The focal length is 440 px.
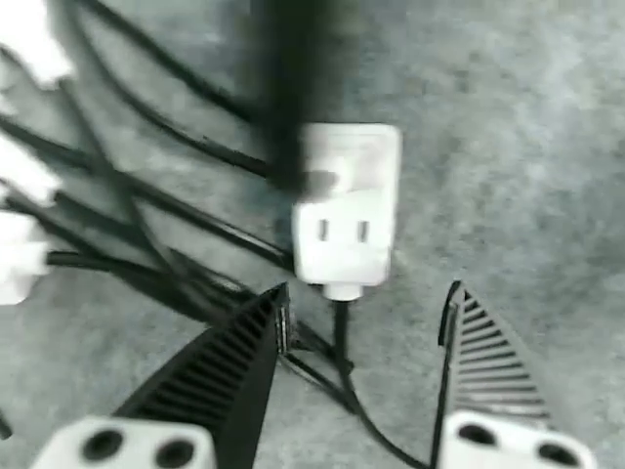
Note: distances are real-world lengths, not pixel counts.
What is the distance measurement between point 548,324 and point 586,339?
1.4 cm

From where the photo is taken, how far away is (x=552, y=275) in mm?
149

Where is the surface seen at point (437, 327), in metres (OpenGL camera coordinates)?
(0.045, -0.034, -0.160)

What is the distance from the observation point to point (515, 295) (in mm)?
153

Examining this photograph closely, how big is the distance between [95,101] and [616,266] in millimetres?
182

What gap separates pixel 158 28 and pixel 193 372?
0.109 metres

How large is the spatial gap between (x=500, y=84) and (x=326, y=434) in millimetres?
145

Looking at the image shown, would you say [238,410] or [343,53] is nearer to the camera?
[238,410]

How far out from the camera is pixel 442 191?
146mm

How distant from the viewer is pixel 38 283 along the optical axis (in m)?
0.176

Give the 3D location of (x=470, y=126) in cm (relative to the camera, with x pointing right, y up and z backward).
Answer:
(5.0, 3.4, -13.9)

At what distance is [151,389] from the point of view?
0.085 metres

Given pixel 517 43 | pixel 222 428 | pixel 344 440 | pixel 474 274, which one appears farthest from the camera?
pixel 344 440

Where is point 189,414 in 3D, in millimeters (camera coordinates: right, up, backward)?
(-23, -34, -83)

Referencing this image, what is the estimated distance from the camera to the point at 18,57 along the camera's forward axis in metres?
0.147

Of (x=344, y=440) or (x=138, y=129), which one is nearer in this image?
(x=138, y=129)

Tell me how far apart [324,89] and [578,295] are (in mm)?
110

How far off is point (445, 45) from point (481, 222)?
0.057 meters

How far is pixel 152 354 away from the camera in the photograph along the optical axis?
17.7 centimetres

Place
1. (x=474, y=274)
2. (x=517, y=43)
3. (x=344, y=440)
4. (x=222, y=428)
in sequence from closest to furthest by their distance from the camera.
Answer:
(x=222, y=428) < (x=517, y=43) < (x=474, y=274) < (x=344, y=440)

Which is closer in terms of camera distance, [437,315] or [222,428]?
[222,428]

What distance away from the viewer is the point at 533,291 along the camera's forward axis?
152 mm

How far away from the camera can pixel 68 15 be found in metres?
0.143
